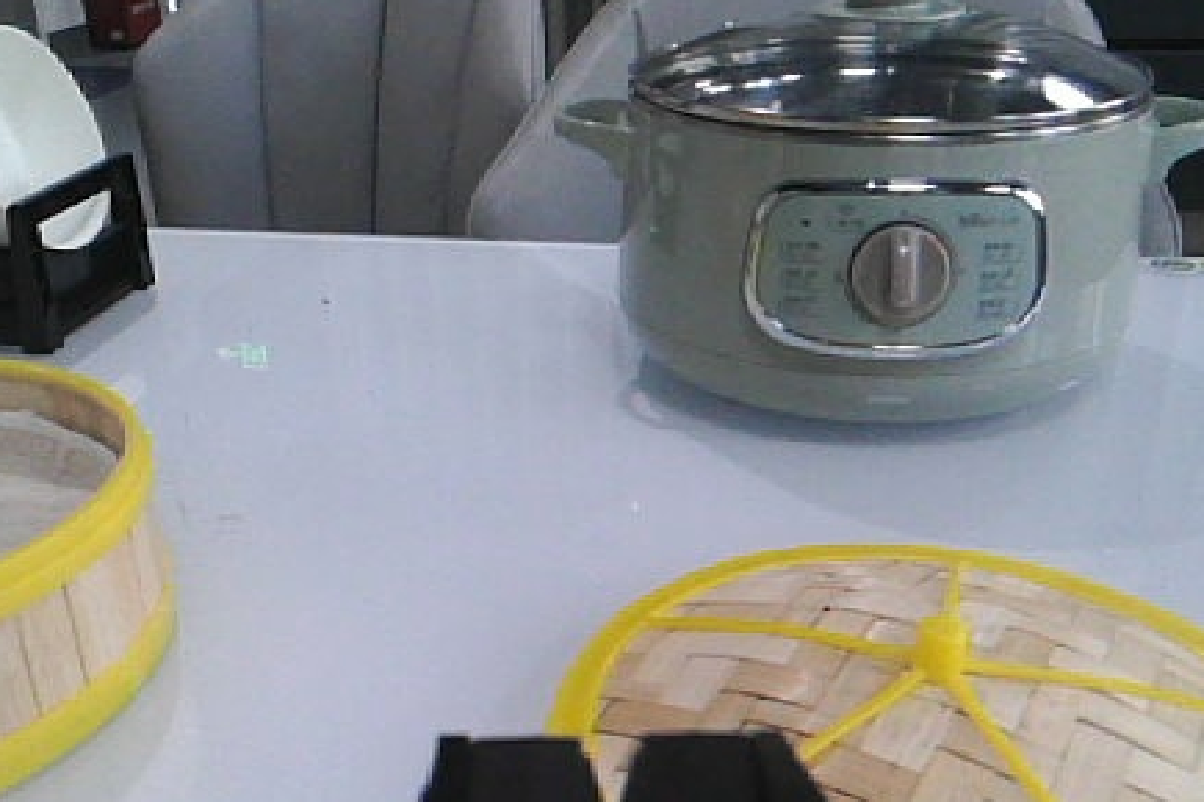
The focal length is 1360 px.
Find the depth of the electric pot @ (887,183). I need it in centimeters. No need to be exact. 54 cm
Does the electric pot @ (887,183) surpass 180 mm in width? yes
